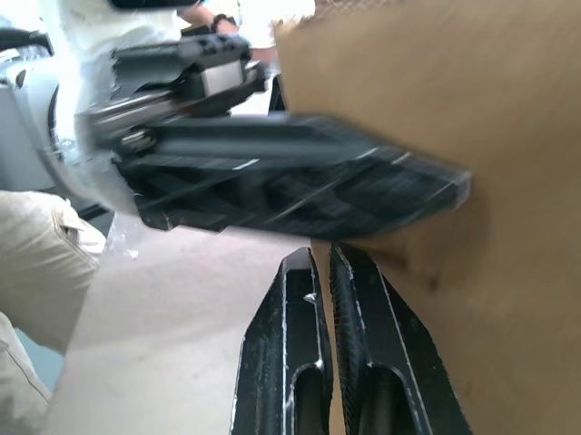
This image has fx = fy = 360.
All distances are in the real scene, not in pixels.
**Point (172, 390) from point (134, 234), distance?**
About 14.7 cm, straight-line.

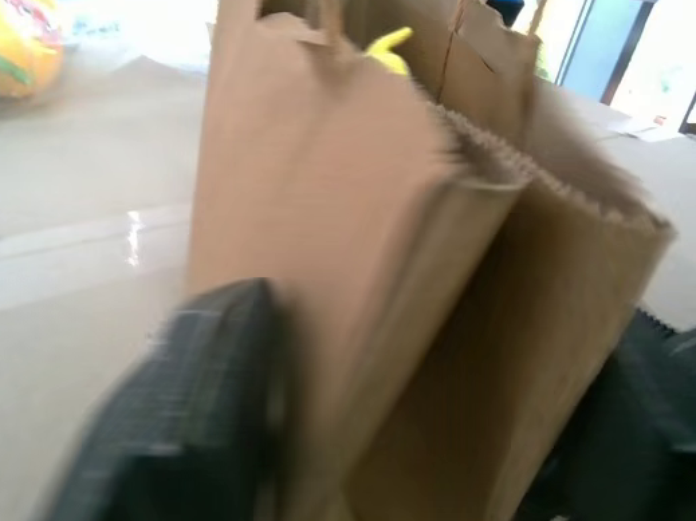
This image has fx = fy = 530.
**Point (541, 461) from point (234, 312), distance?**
About 4.6 cm, straight-line.

